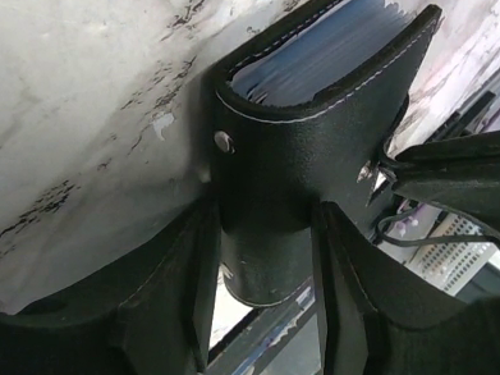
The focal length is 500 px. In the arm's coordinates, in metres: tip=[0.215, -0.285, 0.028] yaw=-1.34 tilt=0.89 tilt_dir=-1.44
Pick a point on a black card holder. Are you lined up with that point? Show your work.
Black card holder: pixel (281, 158)
Where the gripper would land if lowered vertically: (265, 211)
Offset right in the image: about 0.001 m
Offset up in the image: about 0.032 m
Image right, in the arm's axes = (cos(yaw), sin(yaw)) = (cos(-1.34), sin(-1.34)) = (0.229, -0.973)
Image up, in the arm's axes = (-sin(yaw), cos(yaw)) = (0.973, 0.229)
Move = offset right * image right + offset up * image up = 0.001 * (0.229, -0.973) + 0.032 * (0.973, 0.229) = (0.031, 0.006) m
Goal = tip + move = (0.215, -0.285) + (0.031, 0.006) = (0.246, -0.279) m
Length of the move = sqrt(0.031^2 + 0.006^2) = 0.032 m
Lined up (within 0.02 m)? 0.032 >= 0.02, so no
